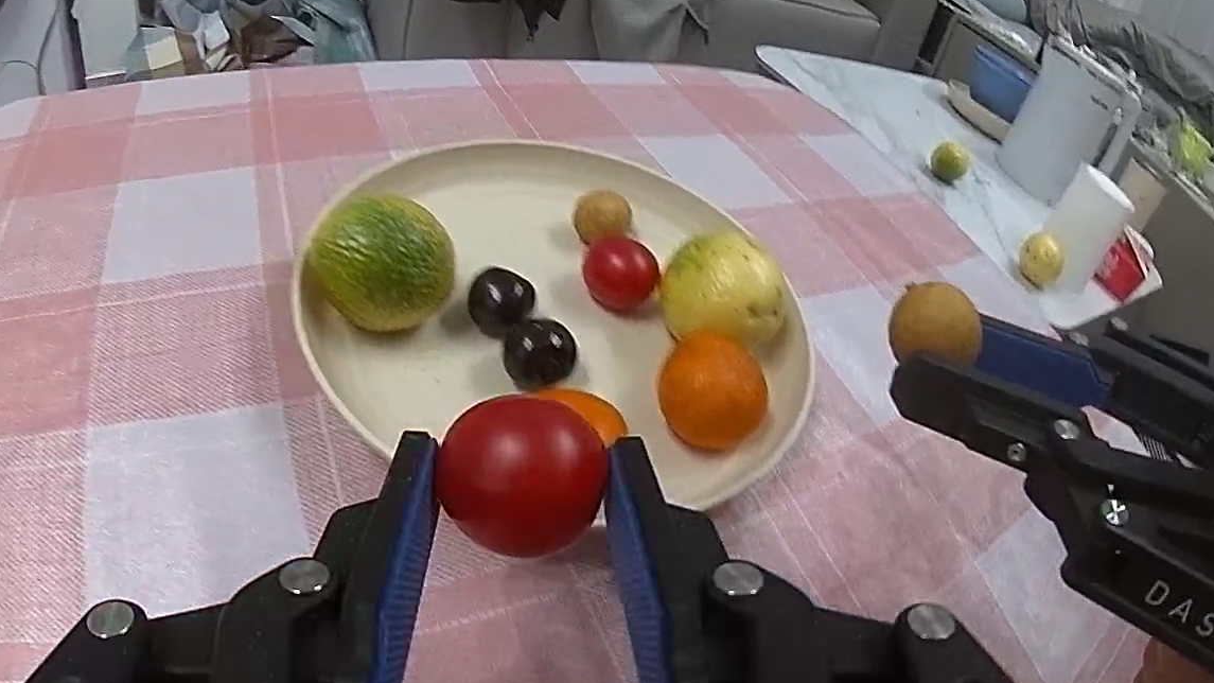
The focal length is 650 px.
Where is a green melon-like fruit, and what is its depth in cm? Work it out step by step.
Position in the image: (382, 260)
Endpoints: (326, 212), (438, 312)
Size in the image = sqrt((438 - 326)**2 + (312 - 212)**2) = 150 px
Real size ~ 5.0 cm
Depth = focal length * real size / size in the image = 650 * 5.0 / 150 = 21.7 cm
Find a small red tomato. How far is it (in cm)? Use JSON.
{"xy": [620, 276], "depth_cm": 24.7}
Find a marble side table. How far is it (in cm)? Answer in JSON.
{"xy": [889, 119], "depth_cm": 76.1}
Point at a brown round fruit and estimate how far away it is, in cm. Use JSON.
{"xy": [933, 320], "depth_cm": 14.5}
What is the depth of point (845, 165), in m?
0.415
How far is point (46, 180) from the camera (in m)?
0.268
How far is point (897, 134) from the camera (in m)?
0.728
